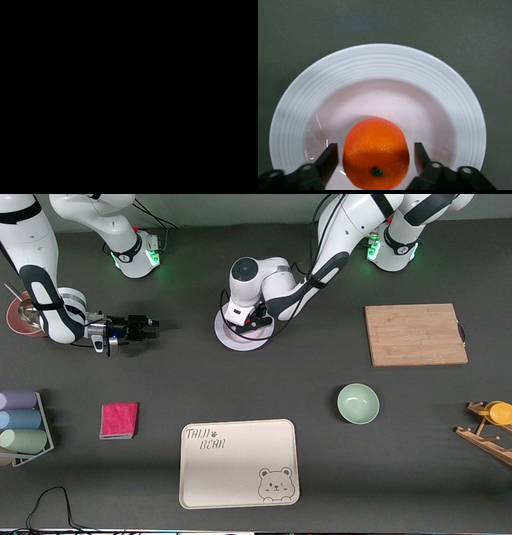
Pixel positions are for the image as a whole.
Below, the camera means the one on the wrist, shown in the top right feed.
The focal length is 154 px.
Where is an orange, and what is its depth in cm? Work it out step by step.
Position in the image: (376, 152)
Edges: (343, 153), (409, 153)
Span in the image = 409 - 343 = 66 px
Real span: about 6.0 cm
Depth = focal length * real span / span in the image = 154 * 6.0 / 66 = 14.0 cm
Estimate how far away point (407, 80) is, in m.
0.148
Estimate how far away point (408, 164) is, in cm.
14.0
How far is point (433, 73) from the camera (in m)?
0.143
